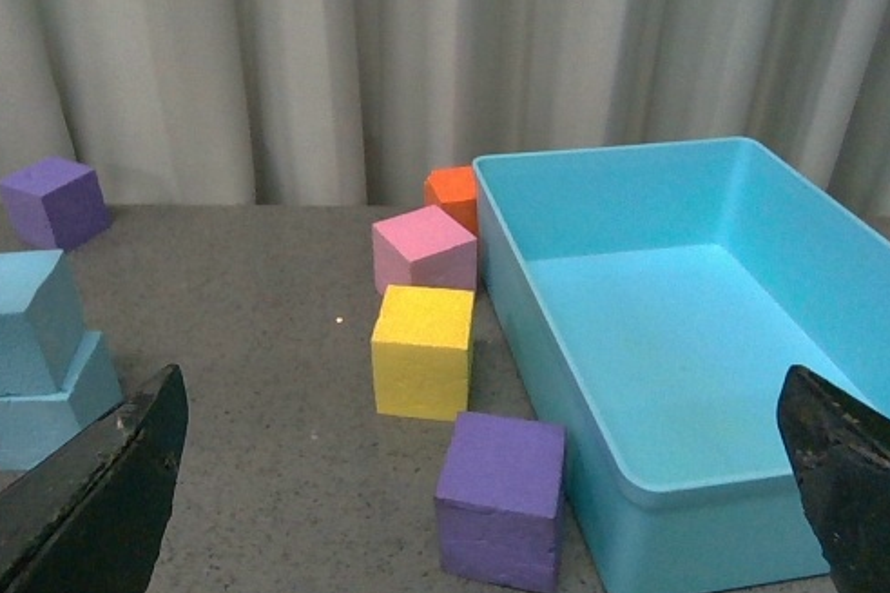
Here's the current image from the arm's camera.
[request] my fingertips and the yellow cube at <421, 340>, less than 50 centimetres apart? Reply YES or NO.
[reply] YES.
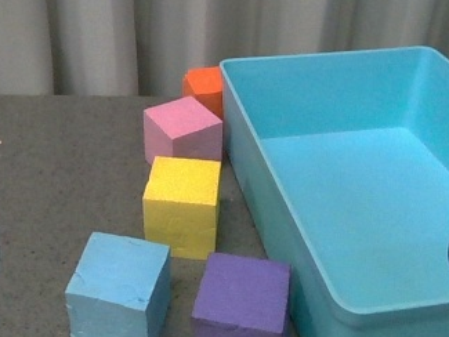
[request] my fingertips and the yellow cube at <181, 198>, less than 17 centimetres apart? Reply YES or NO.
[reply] NO.
